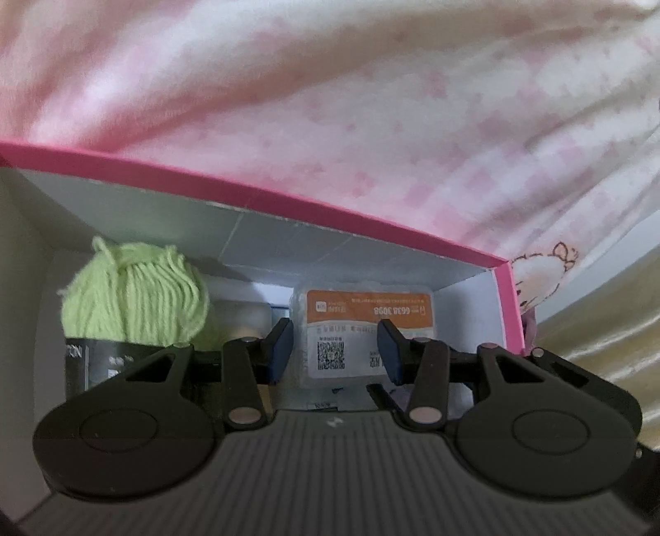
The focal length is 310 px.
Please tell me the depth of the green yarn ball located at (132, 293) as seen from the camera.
Close to 102 millimetres.
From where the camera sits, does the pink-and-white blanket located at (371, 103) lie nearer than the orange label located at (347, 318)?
yes
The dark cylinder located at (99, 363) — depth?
It's about 84 millimetres away.
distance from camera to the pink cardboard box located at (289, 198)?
About 110 millimetres.
